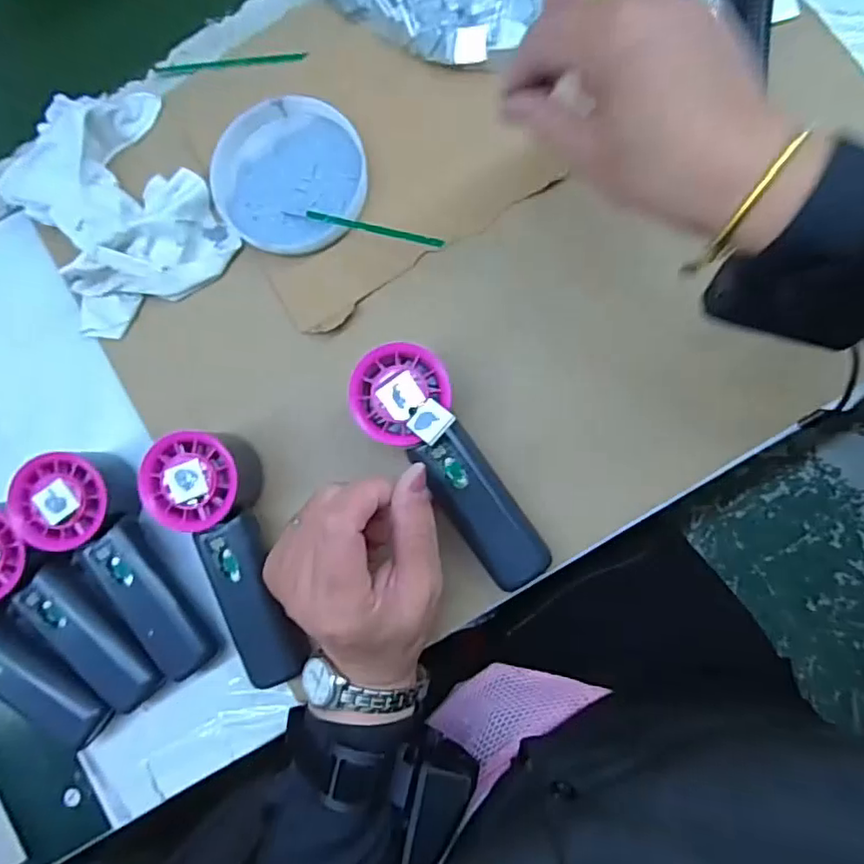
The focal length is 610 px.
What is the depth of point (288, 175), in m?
0.390
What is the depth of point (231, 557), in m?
0.345
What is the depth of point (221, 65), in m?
0.424
